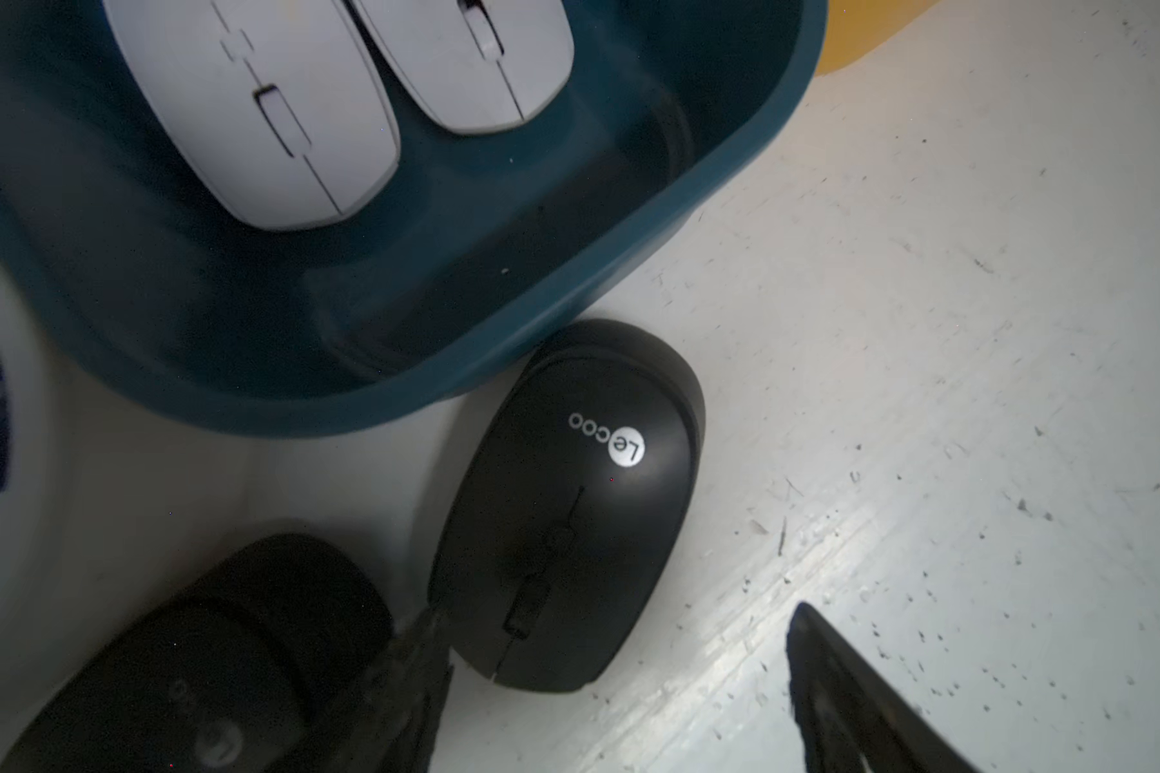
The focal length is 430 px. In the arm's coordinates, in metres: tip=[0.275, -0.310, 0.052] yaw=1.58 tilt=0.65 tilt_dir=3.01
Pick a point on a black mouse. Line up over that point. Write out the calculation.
Black mouse: at (570, 509)
Spot straight below the gripper: (609, 599)
Offset right in the picture ≈ -0.010 m
Offset up in the picture ≈ 0.022 m
Picture right, in the arm's axes = (cos(yaw), sin(yaw)) = (cos(1.58), sin(1.58)) = (-0.009, 1.000)
Picture up, in the arm's axes = (-sin(yaw), cos(yaw)) = (-1.000, -0.009)
Move = offset right · picture right + offset up · picture up = -0.010 · (-0.009, 1.000) + 0.022 · (-1.000, -0.009) = (-0.022, -0.010) m
Target = tip + move = (0.275, -0.310) + (-0.022, -0.010) = (0.253, -0.320) m
Length of the move = √((-0.022)² + (-0.010)²) = 0.024 m
Already lined up (within 0.02 m)? 0.024 ≥ 0.02, so no
